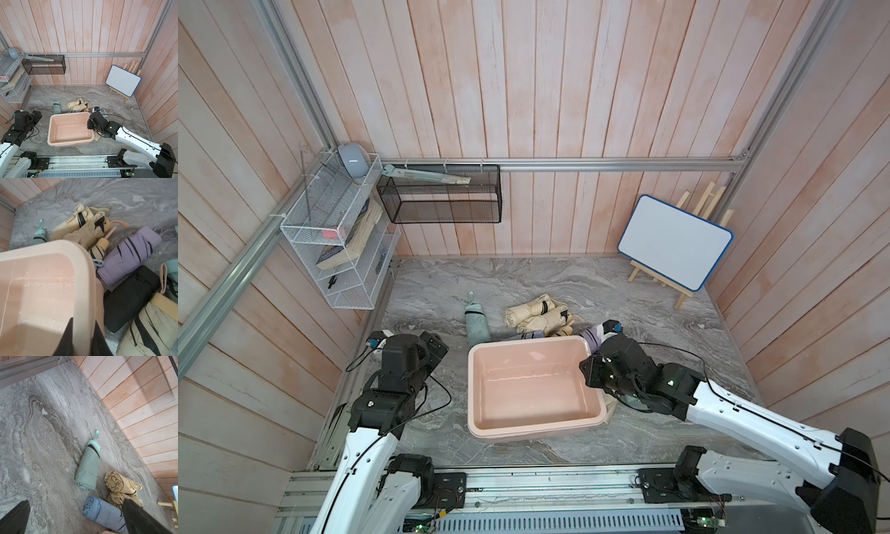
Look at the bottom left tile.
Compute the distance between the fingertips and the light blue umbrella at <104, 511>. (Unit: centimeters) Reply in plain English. Looks like 22.7 centimeters.
